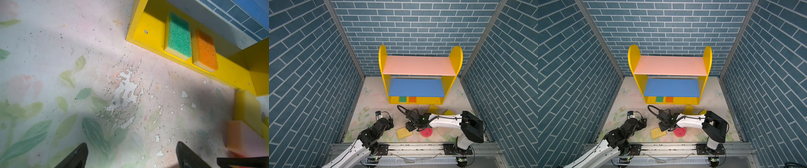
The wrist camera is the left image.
[request] Actual length of the green sponge @ x=179, y=36, please.
[reply] Approximately 115 millimetres.
